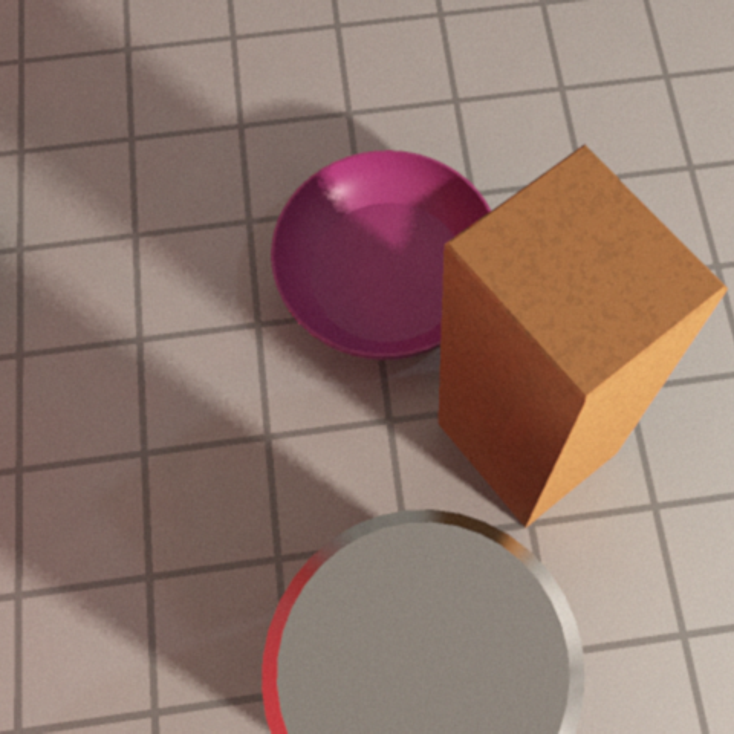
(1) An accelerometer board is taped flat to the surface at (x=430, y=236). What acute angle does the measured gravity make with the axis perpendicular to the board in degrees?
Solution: 0°
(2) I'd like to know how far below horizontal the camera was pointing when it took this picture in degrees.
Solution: 69°
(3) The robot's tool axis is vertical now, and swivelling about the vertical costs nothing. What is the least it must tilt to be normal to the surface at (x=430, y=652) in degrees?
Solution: 0°
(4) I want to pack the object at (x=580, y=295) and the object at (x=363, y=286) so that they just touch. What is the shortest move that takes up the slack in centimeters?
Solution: 1.7 centimetres
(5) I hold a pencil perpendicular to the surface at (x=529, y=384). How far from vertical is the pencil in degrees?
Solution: 90°
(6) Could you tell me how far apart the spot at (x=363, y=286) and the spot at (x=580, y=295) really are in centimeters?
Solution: 16.4 centimetres
